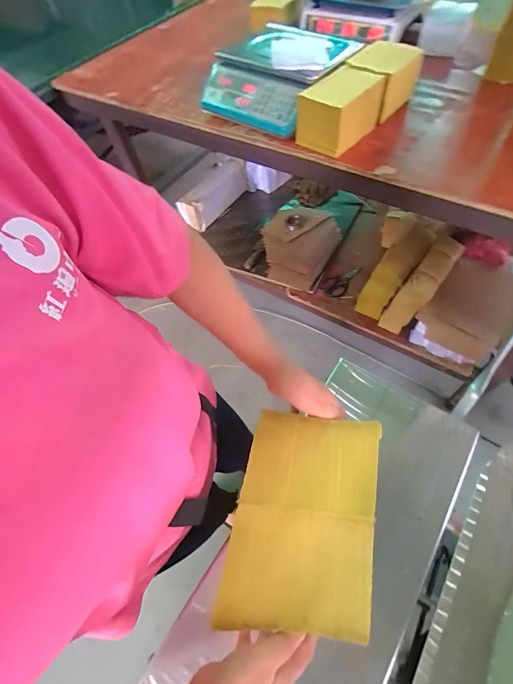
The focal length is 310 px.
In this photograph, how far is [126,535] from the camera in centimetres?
25.0

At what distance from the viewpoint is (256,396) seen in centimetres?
139.2

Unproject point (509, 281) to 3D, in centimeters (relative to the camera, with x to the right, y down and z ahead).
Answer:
(78.9, -18.5, 89.2)

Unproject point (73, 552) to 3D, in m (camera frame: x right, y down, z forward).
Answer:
(-0.112, 0.133, 0.203)

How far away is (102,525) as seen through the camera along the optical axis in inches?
8.78

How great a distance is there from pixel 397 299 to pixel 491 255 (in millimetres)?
327

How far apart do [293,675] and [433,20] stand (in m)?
1.522

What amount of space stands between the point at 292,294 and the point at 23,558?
1.079 meters

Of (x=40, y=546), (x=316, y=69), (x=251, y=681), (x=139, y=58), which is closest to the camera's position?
(x=40, y=546)

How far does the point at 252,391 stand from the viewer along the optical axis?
4.574ft

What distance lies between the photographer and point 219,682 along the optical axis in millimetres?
275

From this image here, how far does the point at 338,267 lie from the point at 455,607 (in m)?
1.198

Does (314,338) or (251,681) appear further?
(314,338)

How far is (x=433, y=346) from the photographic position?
938 millimetres

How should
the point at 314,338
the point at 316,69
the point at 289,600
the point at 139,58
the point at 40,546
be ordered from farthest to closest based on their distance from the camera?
the point at 314,338
the point at 139,58
the point at 316,69
the point at 289,600
the point at 40,546

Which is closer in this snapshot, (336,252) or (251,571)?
(251,571)

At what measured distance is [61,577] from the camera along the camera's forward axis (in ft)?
0.649

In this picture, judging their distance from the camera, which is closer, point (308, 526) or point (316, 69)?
point (308, 526)

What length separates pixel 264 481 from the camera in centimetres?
37.9

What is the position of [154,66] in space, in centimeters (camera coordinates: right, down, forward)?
(-30.7, -86.0, 100.8)

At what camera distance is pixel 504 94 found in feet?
2.721

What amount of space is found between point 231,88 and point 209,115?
0.081 metres

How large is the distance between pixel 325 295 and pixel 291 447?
2.761 feet
